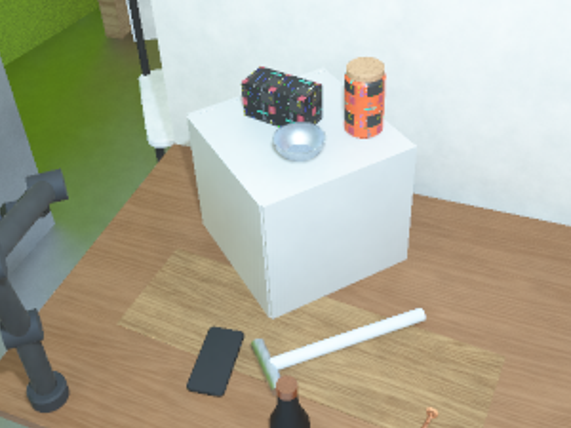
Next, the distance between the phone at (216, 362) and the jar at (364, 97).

~54 centimetres

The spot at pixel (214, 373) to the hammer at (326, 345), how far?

~21 centimetres

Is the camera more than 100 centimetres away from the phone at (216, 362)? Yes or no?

Yes

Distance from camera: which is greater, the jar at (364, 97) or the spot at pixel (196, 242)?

The spot at pixel (196, 242)

